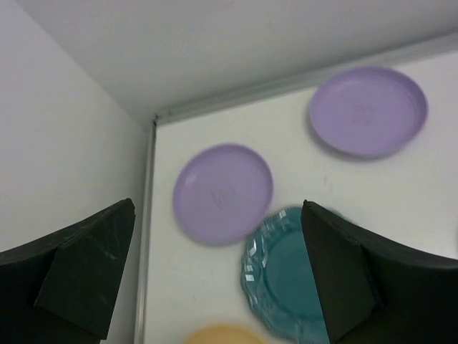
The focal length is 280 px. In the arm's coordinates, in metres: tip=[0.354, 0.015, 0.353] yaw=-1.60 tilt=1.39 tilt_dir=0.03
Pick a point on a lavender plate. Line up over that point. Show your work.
Lavender plate: pixel (223, 191)
Spot straight below the gripper: (289, 286)
Offset right in the picture ~ -0.106 m
Offset up in the picture ~ 0.175 m
Picture right, in the arm's axes = (cos(yaw), sin(yaw)) = (cos(-1.60), sin(-1.60)) = (-0.029, -1.000)
Picture up, in the arm's axes = (-sin(yaw), cos(yaw)) = (1.000, -0.029)
Move = offset right * picture right + offset up * picture up = -0.106 * (-0.029, -1.000) + 0.175 * (1.000, -0.029) = (0.178, 0.101) m
Goal = tip + move = (0.354, 0.015) + (0.178, 0.101) = (0.532, 0.116) m
Distance to move = sqrt(0.178**2 + 0.101**2) = 0.205 m
Already lined up (within 0.02 m)? 0.205 >= 0.02, so no
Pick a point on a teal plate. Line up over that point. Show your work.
Teal plate: pixel (277, 281)
Spot straight below the gripper: (289, 286)
Offset right in the picture ~ -0.018 m
Offset up in the picture ~ 0.009 m
Picture right, in the arm's axes = (cos(yaw), sin(yaw)) = (cos(-1.60), sin(-1.60)) = (-0.029, -1.000)
Picture up, in the arm's axes = (-sin(yaw), cos(yaw)) = (1.000, -0.029)
Move = offset right * picture right + offset up * picture up = -0.018 * (-0.029, -1.000) + 0.009 * (1.000, -0.029) = (0.010, 0.018) m
Goal = tip + move = (0.354, 0.015) + (0.010, 0.018) = (0.364, 0.033) m
Distance to move = sqrt(0.010**2 + 0.018**2) = 0.021 m
Already lined up (within 0.02 m)? 0.021 >= 0.02, so no
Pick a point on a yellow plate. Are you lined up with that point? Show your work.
Yellow plate: pixel (218, 333)
Spot straight below the gripper: (289, 286)
Offset right in the picture ~ -0.115 m
Offset up in the picture ~ -0.063 m
Picture right, in the arm's axes = (cos(yaw), sin(yaw)) = (cos(-1.60), sin(-1.60)) = (-0.029, -1.000)
Picture up, in the arm's axes = (-sin(yaw), cos(yaw)) = (1.000, -0.029)
Move = offset right * picture right + offset up * picture up = -0.115 * (-0.029, -1.000) + (-0.063) * (1.000, -0.029) = (-0.060, 0.117) m
Goal = tip + move = (0.354, 0.015) + (-0.060, 0.117) = (0.294, 0.132) m
Distance to move = sqrt((-0.060)**2 + 0.117**2) = 0.131 m
Lined up (within 0.02 m)? 0.131 >= 0.02, so no
